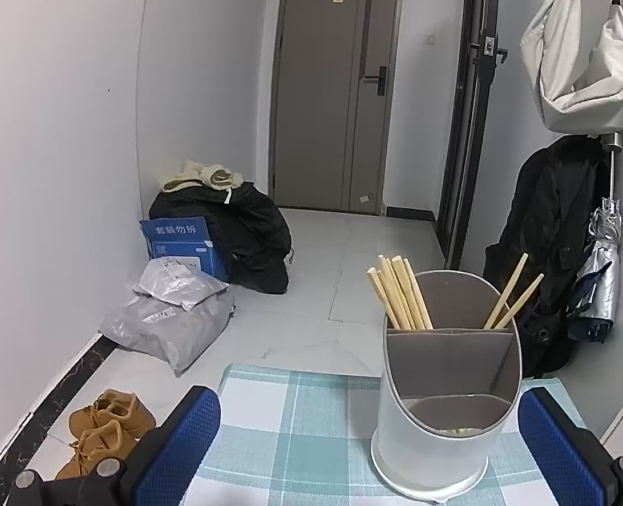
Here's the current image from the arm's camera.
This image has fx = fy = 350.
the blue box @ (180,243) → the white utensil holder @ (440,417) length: 121.7 centimeters
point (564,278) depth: 44.6 centimeters
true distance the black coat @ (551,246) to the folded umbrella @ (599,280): 9.4 centimeters
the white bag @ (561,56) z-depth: 37.7 centimeters
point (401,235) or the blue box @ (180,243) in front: the blue box @ (180,243)
